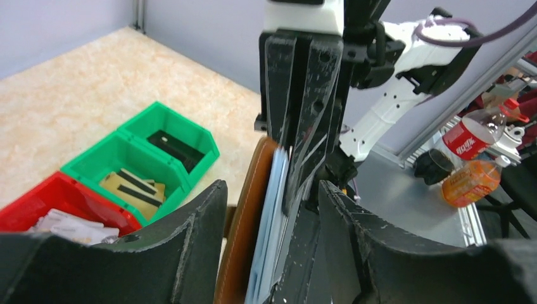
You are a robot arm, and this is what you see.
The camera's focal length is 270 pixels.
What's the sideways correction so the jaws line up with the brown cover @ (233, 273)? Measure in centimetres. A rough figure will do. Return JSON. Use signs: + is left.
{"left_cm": 2}
